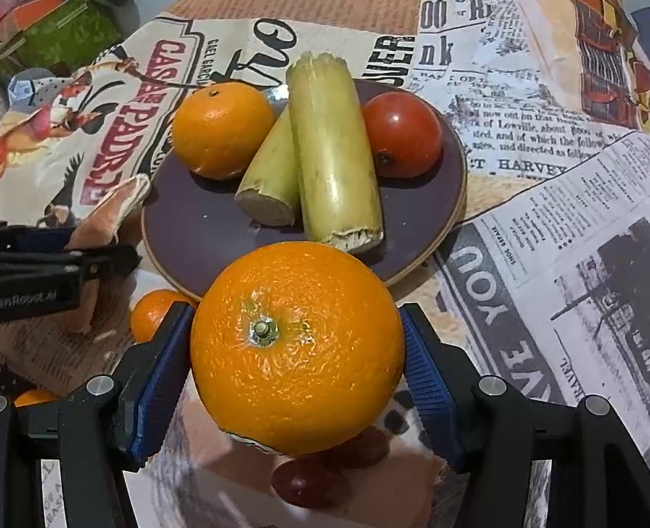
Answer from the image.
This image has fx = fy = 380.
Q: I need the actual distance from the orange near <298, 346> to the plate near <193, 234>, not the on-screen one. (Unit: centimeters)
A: About 14.4 centimeters
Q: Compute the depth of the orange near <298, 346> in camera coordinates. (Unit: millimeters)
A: About 91 millimeters
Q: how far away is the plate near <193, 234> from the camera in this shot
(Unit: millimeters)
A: About 211 millimeters
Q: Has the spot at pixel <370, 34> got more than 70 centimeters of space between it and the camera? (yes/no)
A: No
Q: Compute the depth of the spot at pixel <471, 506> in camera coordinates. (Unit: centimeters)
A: About 5.0 centimeters
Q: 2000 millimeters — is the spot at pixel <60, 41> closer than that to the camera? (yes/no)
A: Yes
